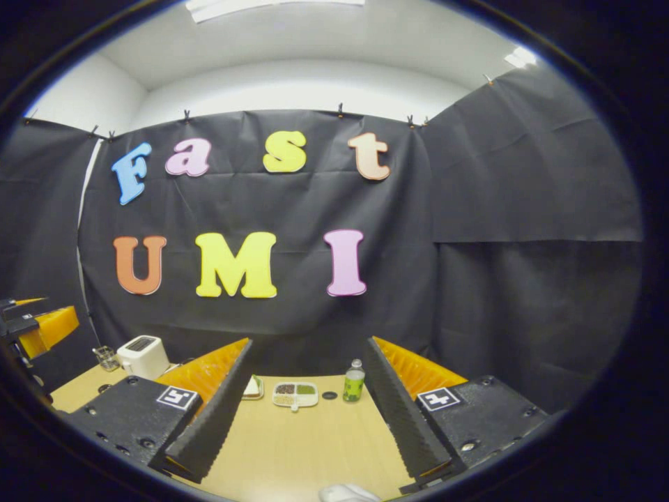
Operator: What's the as-the-crow-flies distance from the divided snack dish seen at [295, 394] to the spot at pixel [311, 335]?
A) 54.2 cm
B) 30.9 cm
Robot: B) 30.9 cm
Operator: From this vantage point, how far off is the spot at pixel [463, 133]?
A) 70.5 cm
B) 6.9 cm
C) 32.4 cm
D) 14.9 cm
Robot: A) 70.5 cm
Operator: how far away is the green bottle seen at [354, 381] from the white toaster seen at [142, 355]
A) 72.1 cm
B) 9.6 cm
C) 18.7 cm
D) 36.8 cm
Robot: A) 72.1 cm
Operator: For this image, determine the depth of the white toaster seen at [142, 355].
A) 47.5 cm
B) 427.0 cm
C) 98.8 cm
D) 205.4 cm
Robot: A) 47.5 cm
Operator: Kindly provide the distance between the spot at pixel [493, 225] and the spot at pixel [455, 333].
A) 83.1 cm
B) 30.3 cm
C) 50.2 cm
Robot: C) 50.2 cm
